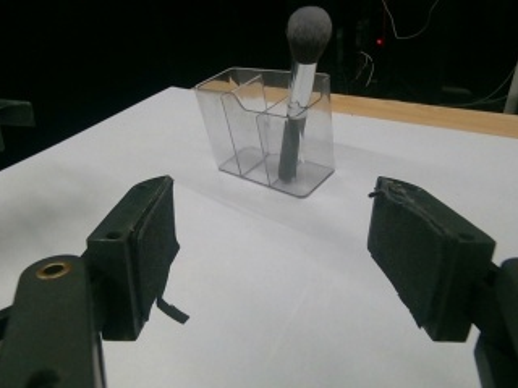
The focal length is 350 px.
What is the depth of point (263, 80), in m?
0.363
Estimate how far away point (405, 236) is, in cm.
8.4
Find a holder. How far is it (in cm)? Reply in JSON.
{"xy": [272, 149], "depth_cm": 32.6}
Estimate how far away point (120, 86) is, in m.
1.158
